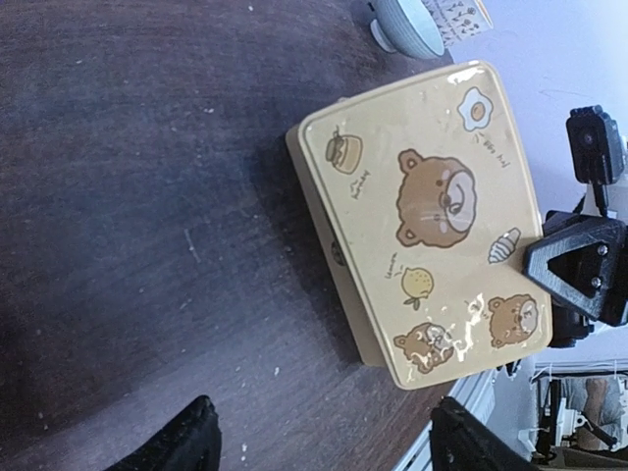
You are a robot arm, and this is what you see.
best vertical move in the frame to get closer to the bear-print lid: up
Vertical direction in the photo, the white bowl at (404, 28) to the bear-print lid: down.
the depth move for the bear-print lid to reach the white bowl at (404, 28), relative to the camera, is farther
In the image, the sideways direction toward the white bowl at (404, 28) for the gripper is right.
The sideways direction that takes the gripper toward the bear-print lid is right.
